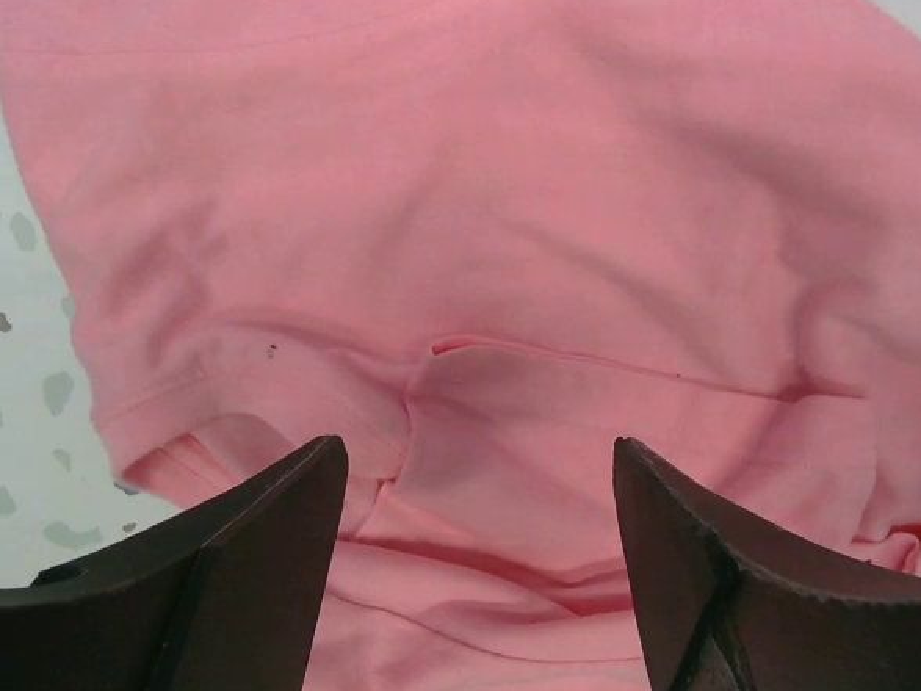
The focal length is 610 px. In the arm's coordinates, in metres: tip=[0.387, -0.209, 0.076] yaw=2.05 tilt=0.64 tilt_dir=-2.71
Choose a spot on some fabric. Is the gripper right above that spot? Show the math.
Fabric: pixel (475, 221)
Spot straight below the gripper: (478, 384)
Offset right in the picture ≈ -0.001 m
Offset up in the picture ≈ 0.053 m
Picture right, in the arm's axes = (cos(yaw), sin(yaw)) = (cos(2.05), sin(2.05)) = (-0.461, 0.887)
Picture up, in the arm's axes = (-sin(yaw), cos(yaw)) = (-0.887, -0.461)
Move = offset right * picture right + offset up * picture up = -0.001 * (-0.461, 0.887) + 0.053 * (-0.887, -0.461) = (-0.047, -0.025) m
New position = tip + move = (0.387, -0.209) + (-0.047, -0.025) = (0.340, -0.234) m
Length of the move = sqrt((-0.047)^2 + (-0.025)^2) = 0.053 m
Lined up (within 0.02 m)? 0.053 >= 0.02, so no
